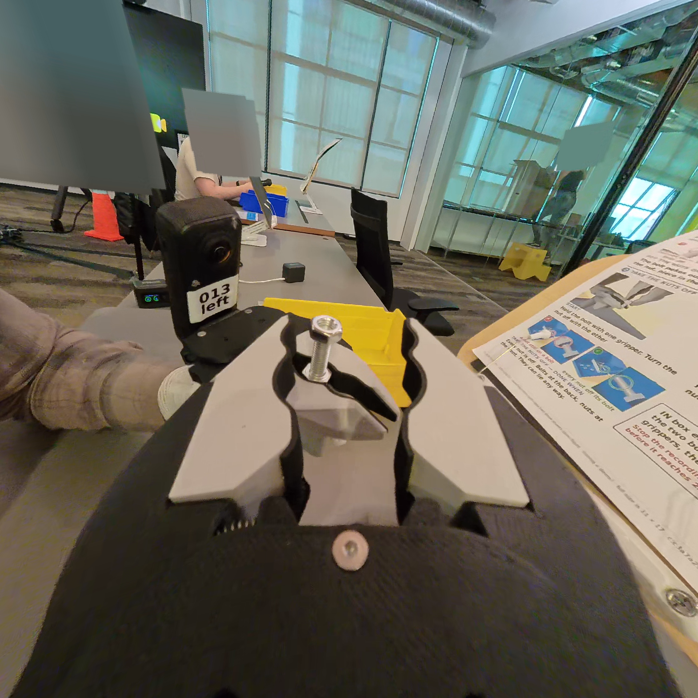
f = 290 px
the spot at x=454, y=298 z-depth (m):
3.4
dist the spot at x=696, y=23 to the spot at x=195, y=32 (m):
4.6
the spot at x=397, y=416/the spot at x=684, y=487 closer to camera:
spot at x=397, y=416
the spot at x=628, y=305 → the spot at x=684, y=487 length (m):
0.2
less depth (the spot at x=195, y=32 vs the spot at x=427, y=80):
spot at x=195, y=32
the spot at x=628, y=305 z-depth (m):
0.3
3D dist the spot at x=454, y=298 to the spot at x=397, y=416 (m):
3.5
